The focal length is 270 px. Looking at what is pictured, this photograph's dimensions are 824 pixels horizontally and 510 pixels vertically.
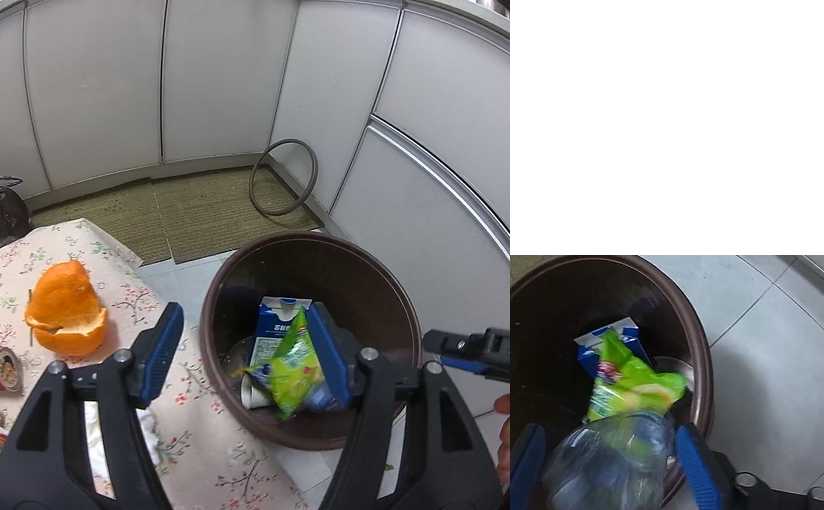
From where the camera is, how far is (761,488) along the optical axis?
77 millimetres

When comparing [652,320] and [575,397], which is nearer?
[652,320]

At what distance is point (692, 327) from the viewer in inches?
6.66

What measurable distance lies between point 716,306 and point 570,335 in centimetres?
26.7

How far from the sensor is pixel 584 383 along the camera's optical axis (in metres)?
0.40

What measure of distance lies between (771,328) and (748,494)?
0.41 metres

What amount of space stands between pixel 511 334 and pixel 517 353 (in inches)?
1.06

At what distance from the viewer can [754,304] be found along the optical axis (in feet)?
1.48

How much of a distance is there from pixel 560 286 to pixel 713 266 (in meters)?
0.33

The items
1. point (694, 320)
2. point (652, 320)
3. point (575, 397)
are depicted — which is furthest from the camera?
point (575, 397)

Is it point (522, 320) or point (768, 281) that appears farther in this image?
point (768, 281)

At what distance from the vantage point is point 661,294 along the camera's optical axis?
191 millimetres

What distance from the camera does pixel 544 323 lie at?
295 mm

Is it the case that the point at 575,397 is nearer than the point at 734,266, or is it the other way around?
the point at 575,397

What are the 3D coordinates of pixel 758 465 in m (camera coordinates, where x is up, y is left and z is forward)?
(-0.132, -0.151, 0.402)

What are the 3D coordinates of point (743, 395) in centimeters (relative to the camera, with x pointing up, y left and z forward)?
(-2.2, -12.6, 43.0)

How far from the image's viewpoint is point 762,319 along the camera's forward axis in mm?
441

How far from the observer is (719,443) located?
42.6 cm

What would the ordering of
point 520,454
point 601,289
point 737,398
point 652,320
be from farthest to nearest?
point 737,398
point 652,320
point 601,289
point 520,454

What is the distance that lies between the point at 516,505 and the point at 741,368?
1.354ft

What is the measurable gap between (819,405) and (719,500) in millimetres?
395

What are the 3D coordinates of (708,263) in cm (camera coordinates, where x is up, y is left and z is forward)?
(22.8, -8.8, 48.9)

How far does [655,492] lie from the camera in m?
0.14
